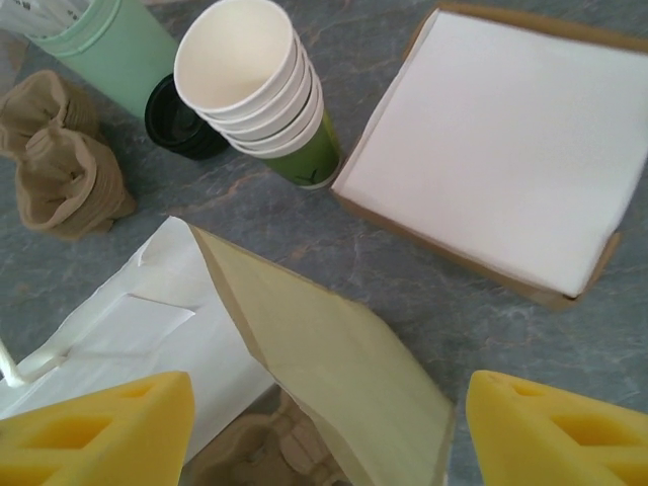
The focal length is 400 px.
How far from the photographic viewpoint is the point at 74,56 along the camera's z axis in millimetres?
380

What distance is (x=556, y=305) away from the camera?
0.969 ft

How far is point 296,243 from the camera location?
40.3cm

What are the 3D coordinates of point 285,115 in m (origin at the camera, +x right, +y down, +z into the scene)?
(-0.030, -0.087, 0.278)

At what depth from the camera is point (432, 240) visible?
0.32 metres

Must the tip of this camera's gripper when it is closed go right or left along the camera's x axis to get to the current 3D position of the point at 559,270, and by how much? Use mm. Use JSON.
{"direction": "right", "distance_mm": 166}

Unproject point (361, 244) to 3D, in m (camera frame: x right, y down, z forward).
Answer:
(0.033, 0.005, 0.382)

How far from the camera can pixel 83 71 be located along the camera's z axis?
1.327 ft

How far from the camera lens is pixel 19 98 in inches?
18.83

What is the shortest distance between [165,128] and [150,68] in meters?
0.06

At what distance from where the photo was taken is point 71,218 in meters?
0.40

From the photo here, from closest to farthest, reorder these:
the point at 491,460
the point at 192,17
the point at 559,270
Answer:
the point at 491,460, the point at 559,270, the point at 192,17

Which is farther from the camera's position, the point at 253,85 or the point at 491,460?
the point at 253,85

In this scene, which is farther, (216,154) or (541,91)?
(216,154)

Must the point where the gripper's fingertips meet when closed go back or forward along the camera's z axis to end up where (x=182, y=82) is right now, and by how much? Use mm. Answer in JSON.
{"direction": "forward", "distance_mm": 176}

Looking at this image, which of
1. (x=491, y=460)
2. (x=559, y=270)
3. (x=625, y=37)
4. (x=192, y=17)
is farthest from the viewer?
(x=192, y=17)

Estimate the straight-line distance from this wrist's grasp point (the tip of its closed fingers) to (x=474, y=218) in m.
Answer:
0.25

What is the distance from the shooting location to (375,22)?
17.54 inches

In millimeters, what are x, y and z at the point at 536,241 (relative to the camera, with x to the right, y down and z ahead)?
(155, 1, 293)

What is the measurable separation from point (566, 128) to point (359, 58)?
23.1cm

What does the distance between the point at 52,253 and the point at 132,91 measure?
23.8 cm

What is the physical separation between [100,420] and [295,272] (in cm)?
32.5

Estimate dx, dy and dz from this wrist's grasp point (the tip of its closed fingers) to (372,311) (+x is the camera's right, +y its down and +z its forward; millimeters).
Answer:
(40, 30, 269)

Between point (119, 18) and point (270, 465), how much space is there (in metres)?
0.43

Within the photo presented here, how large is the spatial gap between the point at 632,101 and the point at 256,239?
13.65 inches

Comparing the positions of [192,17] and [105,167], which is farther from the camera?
[192,17]

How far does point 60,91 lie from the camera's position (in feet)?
1.48
